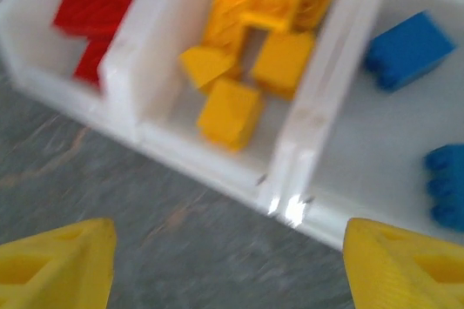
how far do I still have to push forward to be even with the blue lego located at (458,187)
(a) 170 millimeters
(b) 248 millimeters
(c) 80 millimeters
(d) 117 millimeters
c
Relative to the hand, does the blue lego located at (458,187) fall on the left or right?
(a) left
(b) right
b
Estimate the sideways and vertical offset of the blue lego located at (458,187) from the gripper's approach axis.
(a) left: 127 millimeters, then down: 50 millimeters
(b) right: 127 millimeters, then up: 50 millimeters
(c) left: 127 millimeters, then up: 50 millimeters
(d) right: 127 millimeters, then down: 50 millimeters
d
